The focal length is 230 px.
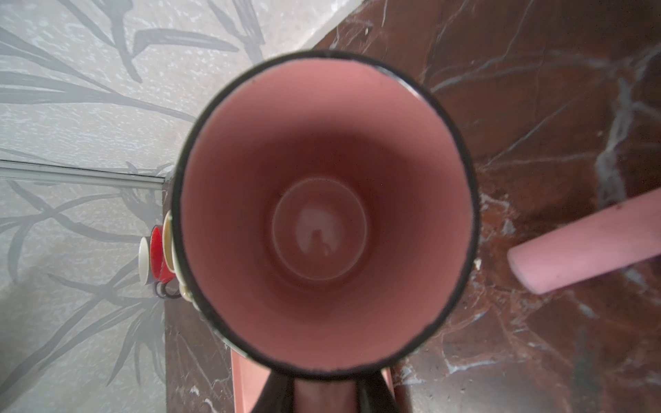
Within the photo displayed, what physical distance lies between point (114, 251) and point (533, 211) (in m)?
0.889

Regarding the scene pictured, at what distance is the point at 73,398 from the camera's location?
562 millimetres

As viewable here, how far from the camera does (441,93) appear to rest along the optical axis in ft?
0.583

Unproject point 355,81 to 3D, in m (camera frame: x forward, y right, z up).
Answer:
(0.075, 0.011, 0.038)

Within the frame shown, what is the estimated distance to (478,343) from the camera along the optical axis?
158mm

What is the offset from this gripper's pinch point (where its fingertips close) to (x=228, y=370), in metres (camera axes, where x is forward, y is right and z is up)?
(0.299, -0.157, -0.206)

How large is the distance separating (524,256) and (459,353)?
0.083m

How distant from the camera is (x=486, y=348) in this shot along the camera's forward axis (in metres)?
0.155

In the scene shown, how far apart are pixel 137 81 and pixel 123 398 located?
2.493 ft

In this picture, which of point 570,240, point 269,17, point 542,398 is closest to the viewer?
point 570,240

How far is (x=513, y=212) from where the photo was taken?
0.147 metres

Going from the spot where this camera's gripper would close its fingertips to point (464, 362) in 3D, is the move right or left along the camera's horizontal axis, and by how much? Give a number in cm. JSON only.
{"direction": "right", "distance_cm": 4.7}

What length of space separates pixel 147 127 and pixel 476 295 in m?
0.595

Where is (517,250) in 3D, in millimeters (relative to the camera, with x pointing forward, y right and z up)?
(131, 111, -22)

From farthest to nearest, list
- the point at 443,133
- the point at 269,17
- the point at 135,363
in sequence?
the point at 135,363
the point at 269,17
the point at 443,133

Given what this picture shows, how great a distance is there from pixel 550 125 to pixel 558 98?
0.014 meters

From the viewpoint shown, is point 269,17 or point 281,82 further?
point 269,17

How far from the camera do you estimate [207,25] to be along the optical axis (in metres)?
0.279

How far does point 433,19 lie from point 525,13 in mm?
60

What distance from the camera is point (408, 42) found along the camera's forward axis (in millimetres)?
197

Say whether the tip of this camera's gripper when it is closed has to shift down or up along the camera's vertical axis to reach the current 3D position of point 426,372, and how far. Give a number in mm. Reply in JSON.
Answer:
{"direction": "down", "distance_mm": 68}

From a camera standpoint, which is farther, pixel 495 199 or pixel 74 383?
pixel 74 383

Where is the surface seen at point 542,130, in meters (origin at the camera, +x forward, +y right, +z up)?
(0.139, 0.133, 0.044)

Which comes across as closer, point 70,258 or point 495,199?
point 495,199

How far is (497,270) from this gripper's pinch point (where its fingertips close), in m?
0.130

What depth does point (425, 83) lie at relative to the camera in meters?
0.186

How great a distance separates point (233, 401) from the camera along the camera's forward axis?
378mm
